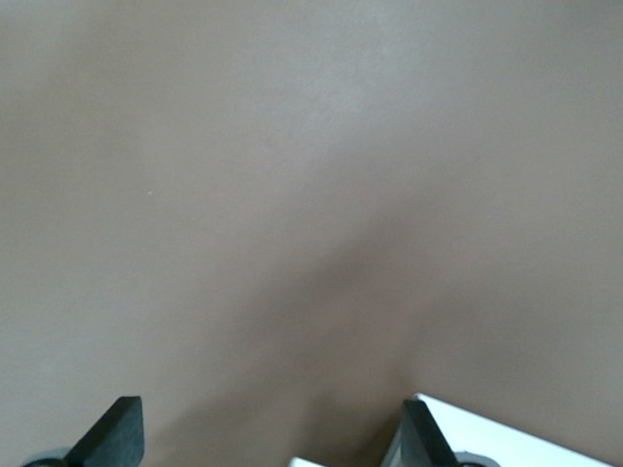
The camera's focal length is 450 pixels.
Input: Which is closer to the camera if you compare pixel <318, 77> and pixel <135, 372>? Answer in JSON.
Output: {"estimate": "pixel <318, 77>"}
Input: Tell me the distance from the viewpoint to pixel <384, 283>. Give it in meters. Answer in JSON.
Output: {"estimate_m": 0.435}
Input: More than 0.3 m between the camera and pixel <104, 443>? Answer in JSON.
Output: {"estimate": false}
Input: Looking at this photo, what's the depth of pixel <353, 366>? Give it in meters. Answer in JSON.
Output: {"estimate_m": 0.454}
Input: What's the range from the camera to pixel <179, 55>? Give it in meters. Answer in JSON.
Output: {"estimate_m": 0.402}
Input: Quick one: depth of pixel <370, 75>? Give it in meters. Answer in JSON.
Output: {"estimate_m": 0.397}
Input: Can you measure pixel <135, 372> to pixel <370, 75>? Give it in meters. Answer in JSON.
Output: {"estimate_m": 0.383}
